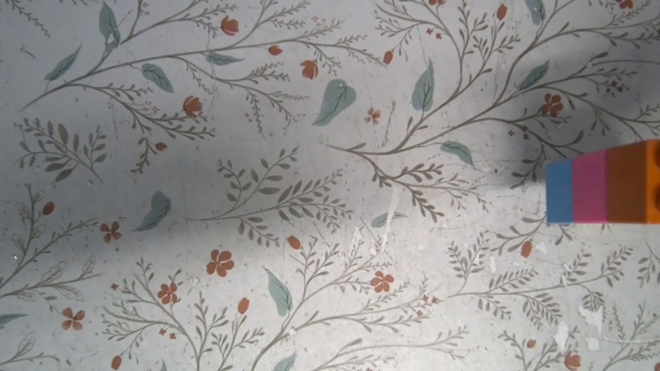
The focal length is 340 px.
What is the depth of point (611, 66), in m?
0.235
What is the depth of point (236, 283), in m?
0.213
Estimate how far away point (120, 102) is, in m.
0.207
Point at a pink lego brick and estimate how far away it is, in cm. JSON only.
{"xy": [591, 164], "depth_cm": 16.0}
